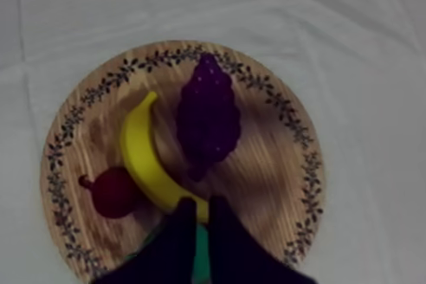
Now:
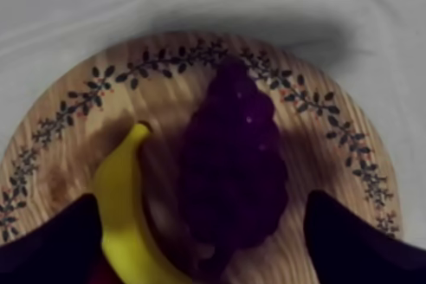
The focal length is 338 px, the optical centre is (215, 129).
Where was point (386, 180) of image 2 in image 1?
[307, 130]
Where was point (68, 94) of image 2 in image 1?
[107, 74]
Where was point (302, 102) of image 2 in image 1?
[250, 82]
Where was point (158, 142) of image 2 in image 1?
[162, 105]
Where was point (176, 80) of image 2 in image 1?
[174, 68]
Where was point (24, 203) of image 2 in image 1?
[70, 143]
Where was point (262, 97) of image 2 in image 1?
[225, 75]
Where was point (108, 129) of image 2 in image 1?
[132, 96]
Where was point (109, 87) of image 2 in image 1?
[133, 71]
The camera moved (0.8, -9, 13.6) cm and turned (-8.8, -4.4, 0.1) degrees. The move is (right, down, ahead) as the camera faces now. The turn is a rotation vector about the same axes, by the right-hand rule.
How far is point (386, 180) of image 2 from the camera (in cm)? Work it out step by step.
Match in image 1: (307, 130)
Lens distortion: too large to triangulate
Estimated depth ≈ 21.4 cm
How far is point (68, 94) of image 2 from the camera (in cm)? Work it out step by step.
Match in image 1: (107, 74)
Lens distortion: too large to triangulate
Estimated depth ≈ 21.4 cm
